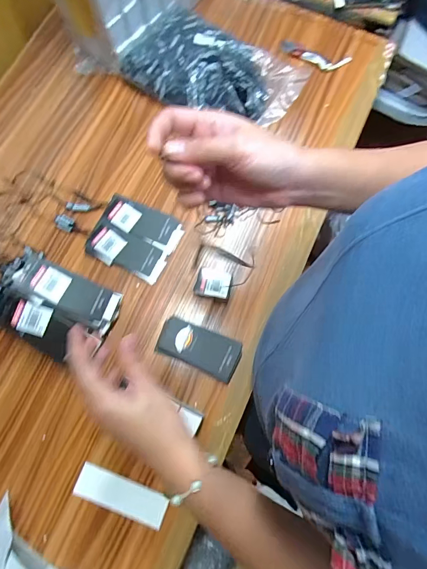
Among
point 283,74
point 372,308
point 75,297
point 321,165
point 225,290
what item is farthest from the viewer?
point 283,74

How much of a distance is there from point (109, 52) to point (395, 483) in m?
0.696

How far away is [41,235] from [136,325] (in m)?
0.211

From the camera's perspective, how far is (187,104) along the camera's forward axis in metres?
0.597

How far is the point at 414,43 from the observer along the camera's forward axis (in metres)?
1.013

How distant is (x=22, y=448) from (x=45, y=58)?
63.0cm

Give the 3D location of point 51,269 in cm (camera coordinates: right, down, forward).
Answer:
(-21.6, -2.0, 46.2)

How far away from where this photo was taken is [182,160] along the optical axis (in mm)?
258

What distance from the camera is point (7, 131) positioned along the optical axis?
0.590 meters

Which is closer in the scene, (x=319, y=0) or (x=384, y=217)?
(x=384, y=217)

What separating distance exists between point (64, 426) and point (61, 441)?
0.019m

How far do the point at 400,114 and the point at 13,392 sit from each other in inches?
53.64

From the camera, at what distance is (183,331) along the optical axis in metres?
0.496

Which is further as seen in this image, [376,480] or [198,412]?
[198,412]

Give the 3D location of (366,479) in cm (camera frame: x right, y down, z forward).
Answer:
(7.3, 9.2, 16.4)

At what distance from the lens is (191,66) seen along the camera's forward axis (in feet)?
1.850

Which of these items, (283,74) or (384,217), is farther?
(283,74)

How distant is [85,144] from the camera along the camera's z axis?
57.2 centimetres

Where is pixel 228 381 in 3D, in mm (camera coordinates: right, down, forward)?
(22, 138, 490)

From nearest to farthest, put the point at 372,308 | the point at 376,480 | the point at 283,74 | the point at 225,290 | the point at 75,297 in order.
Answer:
the point at 376,480 < the point at 372,308 < the point at 75,297 < the point at 225,290 < the point at 283,74

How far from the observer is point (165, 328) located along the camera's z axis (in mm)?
502

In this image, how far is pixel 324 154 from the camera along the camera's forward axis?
28.0 centimetres

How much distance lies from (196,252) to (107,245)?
0.136 m
